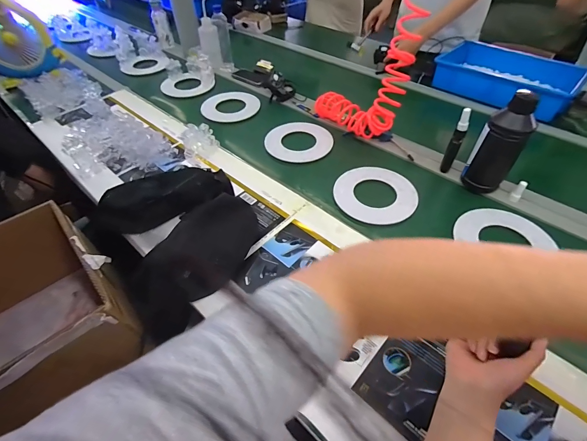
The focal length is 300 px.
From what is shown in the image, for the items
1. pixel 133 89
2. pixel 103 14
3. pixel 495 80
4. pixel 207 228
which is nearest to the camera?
pixel 207 228

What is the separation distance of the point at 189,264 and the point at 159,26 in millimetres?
1197

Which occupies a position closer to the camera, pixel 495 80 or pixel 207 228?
pixel 207 228

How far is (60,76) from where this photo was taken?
1116mm

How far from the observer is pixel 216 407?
17.4 cm

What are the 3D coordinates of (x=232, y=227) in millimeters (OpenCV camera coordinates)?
(-125, 15, 623)

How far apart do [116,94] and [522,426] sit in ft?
4.46

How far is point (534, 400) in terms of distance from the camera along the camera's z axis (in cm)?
43.6

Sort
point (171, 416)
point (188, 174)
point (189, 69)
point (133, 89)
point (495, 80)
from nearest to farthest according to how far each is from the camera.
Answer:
1. point (171, 416)
2. point (188, 174)
3. point (495, 80)
4. point (189, 69)
5. point (133, 89)

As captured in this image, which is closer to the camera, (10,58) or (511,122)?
(511,122)

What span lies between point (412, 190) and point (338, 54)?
1339mm

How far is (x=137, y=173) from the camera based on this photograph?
81.1cm

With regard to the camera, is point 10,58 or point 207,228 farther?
point 10,58

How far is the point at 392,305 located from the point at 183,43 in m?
1.39

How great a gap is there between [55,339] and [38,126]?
0.89 metres

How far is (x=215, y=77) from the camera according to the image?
1.15 metres

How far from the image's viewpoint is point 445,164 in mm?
774

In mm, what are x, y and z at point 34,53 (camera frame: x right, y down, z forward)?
(-967, -620, 1143)

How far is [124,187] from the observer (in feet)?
2.32

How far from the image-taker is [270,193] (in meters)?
0.74

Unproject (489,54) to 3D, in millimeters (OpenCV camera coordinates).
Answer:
(735, -621, 1152)

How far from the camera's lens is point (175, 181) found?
29.10 inches

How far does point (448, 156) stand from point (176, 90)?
3.097 feet
